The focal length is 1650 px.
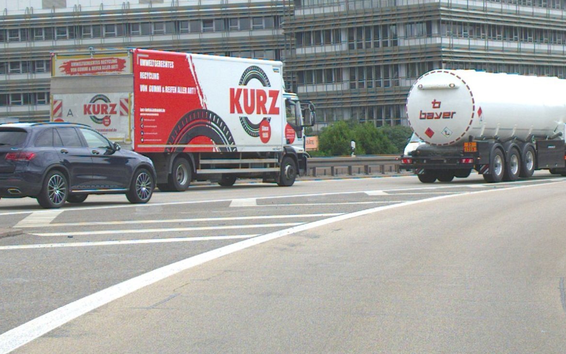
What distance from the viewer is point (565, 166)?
53.3 m

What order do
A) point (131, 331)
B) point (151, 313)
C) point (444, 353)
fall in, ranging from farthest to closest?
point (151, 313)
point (131, 331)
point (444, 353)

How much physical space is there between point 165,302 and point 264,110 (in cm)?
3075

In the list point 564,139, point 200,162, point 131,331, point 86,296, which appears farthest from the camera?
point 564,139

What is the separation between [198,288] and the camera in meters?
15.5

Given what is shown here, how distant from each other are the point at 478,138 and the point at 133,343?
3691 cm

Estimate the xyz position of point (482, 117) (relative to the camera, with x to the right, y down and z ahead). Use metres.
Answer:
(5.79, -1.71, 47.93)

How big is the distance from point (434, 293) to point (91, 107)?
25.2m

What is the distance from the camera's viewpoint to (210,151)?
42733 mm

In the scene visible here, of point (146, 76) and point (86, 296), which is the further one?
point (146, 76)

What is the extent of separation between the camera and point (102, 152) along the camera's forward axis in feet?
105

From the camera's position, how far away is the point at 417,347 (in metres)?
11.7

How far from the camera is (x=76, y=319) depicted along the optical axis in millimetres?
13102

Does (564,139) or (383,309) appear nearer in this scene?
(383,309)

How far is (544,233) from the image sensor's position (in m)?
23.9

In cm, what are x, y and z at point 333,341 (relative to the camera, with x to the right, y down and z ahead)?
(37, 118, 1193)

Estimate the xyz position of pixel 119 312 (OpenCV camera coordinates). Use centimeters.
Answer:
(-134, 110, 1356)

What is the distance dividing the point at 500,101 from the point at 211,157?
32.1 ft

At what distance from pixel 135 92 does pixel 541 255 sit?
834 inches

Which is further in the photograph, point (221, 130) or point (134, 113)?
point (221, 130)

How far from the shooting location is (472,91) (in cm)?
4743

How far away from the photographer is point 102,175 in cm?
3197

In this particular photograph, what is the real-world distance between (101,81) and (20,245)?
18954 millimetres
